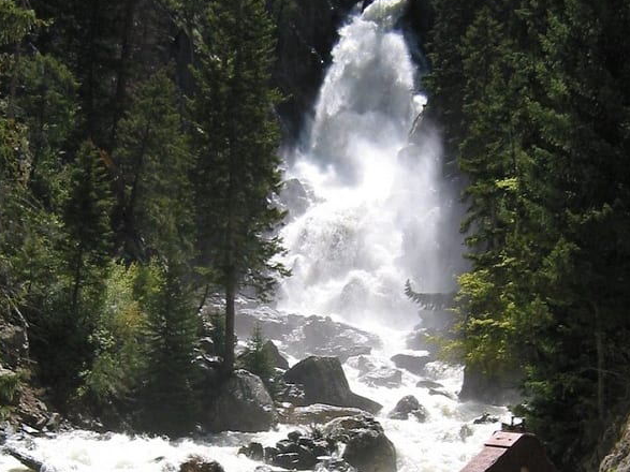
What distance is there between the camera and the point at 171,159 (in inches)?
1397

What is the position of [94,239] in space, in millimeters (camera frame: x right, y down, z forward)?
(-7234, 124, 27552)

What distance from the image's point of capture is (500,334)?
18740 mm

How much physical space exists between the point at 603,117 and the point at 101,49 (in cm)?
3060

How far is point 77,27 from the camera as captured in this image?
39.1 m

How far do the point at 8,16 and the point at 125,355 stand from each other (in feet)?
54.2

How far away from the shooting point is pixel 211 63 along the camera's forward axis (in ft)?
106

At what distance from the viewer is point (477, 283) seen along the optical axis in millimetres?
20670

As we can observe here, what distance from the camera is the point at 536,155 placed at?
13933 millimetres

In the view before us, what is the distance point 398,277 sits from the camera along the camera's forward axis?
153 ft

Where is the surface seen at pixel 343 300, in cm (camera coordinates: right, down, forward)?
(158, 355, 4582)

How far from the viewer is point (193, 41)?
4938cm

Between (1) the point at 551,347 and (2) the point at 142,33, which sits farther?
(2) the point at 142,33

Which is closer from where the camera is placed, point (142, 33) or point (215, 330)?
point (215, 330)

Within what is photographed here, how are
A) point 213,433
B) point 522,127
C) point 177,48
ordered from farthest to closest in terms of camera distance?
1. point 177,48
2. point 213,433
3. point 522,127

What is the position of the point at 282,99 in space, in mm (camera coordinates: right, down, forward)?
(-1271, -5394, 33137)

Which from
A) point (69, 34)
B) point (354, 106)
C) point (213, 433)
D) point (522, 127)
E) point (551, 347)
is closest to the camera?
point (551, 347)

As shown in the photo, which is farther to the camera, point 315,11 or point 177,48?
point 315,11

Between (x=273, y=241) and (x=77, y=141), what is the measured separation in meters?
13.0

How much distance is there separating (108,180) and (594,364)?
26.7 metres

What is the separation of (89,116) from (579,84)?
29.6 m

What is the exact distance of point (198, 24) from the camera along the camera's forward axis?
51.6 meters

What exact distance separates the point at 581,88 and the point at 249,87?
20001 mm
